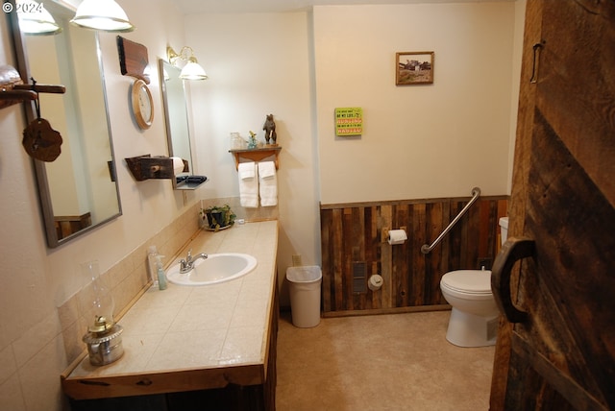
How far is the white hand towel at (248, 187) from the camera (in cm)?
299.0
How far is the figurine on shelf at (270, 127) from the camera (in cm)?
291.2
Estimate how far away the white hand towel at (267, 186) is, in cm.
299.2
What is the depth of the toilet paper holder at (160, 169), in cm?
183.7
